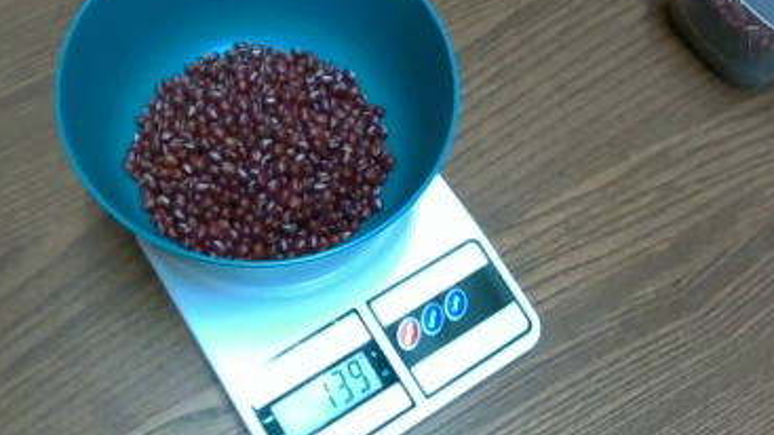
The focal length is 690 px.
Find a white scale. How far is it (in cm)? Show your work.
Location: (349, 341)
Edges: (218, 373), (475, 222)
Span in pixels = √((475 − 218)² + (373 − 222)²) = 298 px
Real span ≈ 15.1 cm
Distance = focal length × real span / span in pixels = 690 × 15.1 / 298 = 35.0 cm
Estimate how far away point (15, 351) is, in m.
0.34
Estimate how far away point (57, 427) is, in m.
0.33
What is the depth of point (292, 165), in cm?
32.2
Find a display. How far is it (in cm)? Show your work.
Location: (349, 383)
Edges: (280, 426), (373, 368)
Span in pixels = √((373 − 280)² + (426 − 368)²) = 110 px
Real span ≈ 5.2 cm
Distance = focal length × real span / span in pixels = 690 × 5.2 / 110 = 32.6 cm
